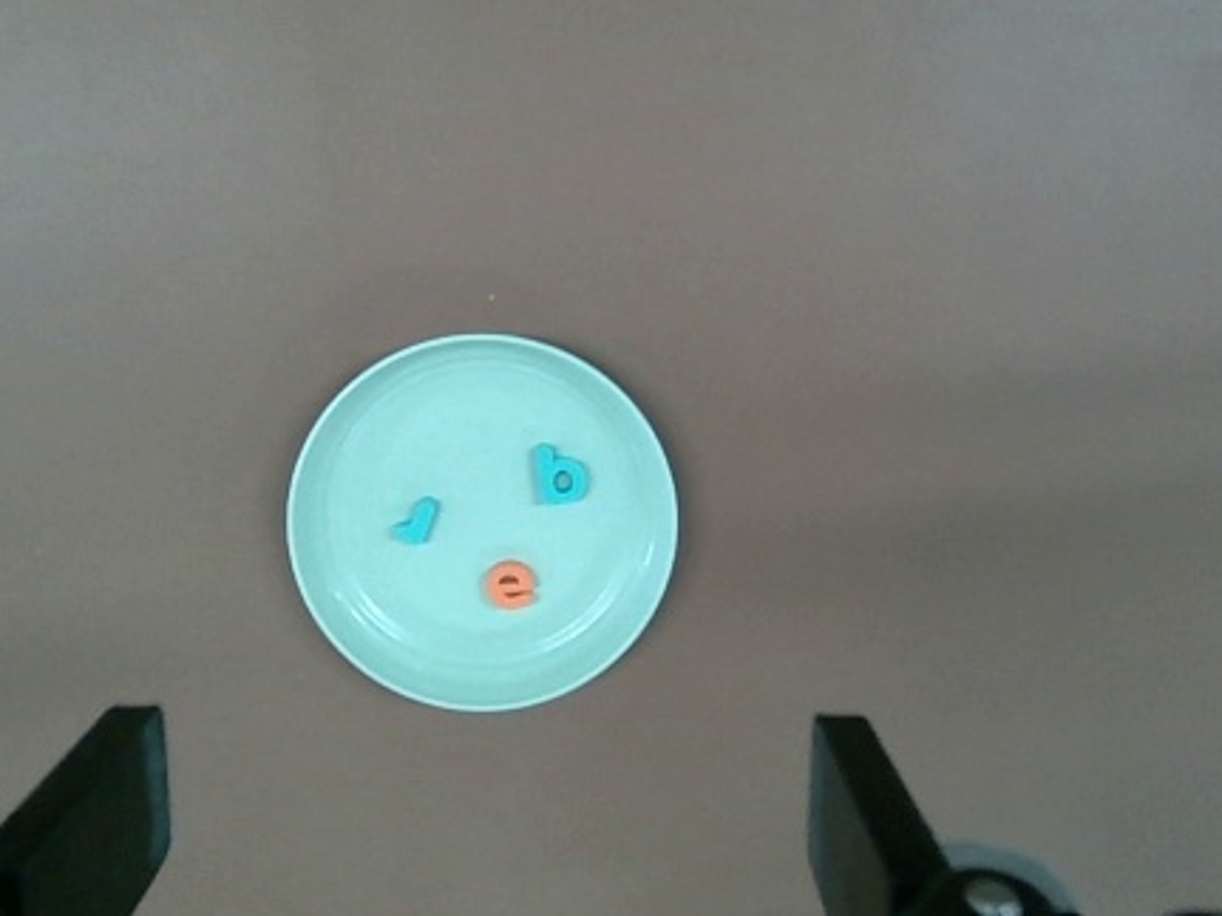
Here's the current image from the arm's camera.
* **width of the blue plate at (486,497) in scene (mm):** 198
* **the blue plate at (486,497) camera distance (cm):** 58.0
